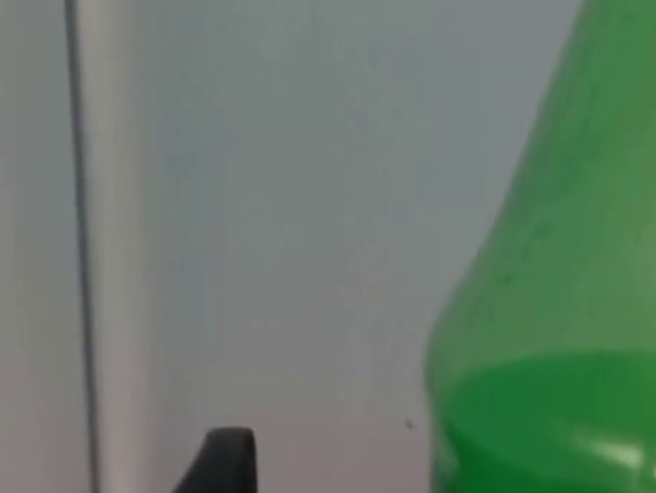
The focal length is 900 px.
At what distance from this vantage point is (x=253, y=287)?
244 mm

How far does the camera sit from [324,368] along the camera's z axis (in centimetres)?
26.6

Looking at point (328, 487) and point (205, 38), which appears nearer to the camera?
point (205, 38)

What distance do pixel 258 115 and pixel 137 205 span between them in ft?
0.134

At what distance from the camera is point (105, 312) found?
0.218 m

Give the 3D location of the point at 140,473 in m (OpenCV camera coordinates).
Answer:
(-0.049, 0.059, 0.233)

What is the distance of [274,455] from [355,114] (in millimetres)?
101

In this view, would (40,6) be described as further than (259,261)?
No

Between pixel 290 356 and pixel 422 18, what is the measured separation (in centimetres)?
10.5

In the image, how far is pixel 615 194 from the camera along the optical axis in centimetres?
32.0

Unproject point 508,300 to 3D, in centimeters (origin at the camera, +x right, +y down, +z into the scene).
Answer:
(6.0, 1.8, 30.8)

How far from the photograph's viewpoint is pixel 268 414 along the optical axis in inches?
10.09

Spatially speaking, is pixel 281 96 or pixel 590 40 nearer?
pixel 281 96

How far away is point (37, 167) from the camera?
20.1 cm

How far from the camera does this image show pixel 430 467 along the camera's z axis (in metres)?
0.304

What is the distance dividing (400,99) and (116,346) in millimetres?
108

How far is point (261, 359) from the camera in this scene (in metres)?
0.251
